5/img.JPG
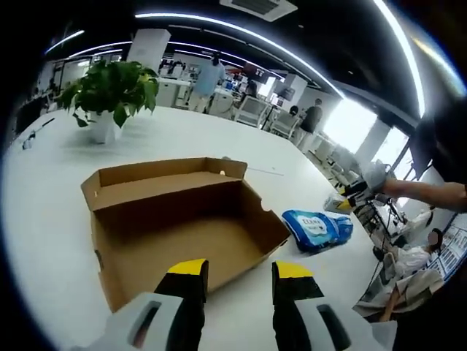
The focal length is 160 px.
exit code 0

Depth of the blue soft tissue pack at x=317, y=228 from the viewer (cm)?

Estimated at 37.3 centimeters.

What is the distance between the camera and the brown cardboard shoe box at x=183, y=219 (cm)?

The depth is 28.5 centimeters.

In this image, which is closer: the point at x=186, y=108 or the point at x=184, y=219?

I'd say the point at x=184, y=219.

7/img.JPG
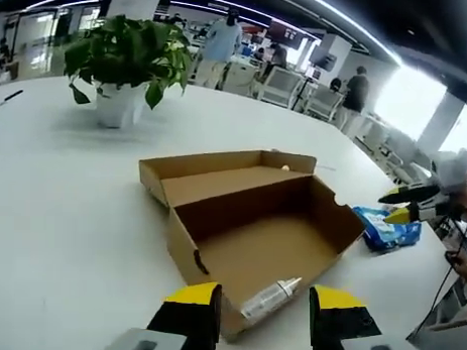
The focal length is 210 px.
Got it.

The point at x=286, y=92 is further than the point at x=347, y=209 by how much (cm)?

224.8 centimeters, approximately.

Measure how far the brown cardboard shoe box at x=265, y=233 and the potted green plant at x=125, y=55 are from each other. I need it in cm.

Somewhere around 45.1 centimeters.

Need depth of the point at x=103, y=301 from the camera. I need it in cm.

About 19.2 centimeters from the camera.

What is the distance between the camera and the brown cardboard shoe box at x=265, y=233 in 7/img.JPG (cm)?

Looks like 36.0 centimeters.

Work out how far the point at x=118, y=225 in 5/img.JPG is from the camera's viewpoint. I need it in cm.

18.2 centimeters, roughly.

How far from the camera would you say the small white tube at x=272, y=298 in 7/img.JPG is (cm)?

About 23.0 centimeters from the camera.

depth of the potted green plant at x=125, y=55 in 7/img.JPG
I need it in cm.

34.9 centimeters.

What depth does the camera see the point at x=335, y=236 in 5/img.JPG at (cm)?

The depth is 37.9 centimeters.

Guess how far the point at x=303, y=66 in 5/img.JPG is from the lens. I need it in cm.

Maybe 324.1 centimeters.

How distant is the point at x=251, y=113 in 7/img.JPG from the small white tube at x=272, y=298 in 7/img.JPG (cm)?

My estimate is 77.6 centimeters.

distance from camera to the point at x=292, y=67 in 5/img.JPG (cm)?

I'd say 369.4 centimeters.

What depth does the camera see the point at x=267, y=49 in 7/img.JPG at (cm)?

289.9 centimeters, roughly.

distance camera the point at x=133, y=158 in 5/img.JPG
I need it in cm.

I'd estimate 37.0 centimeters.

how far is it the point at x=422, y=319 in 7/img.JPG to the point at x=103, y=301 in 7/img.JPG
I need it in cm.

Somewhere around 59.7 centimeters.

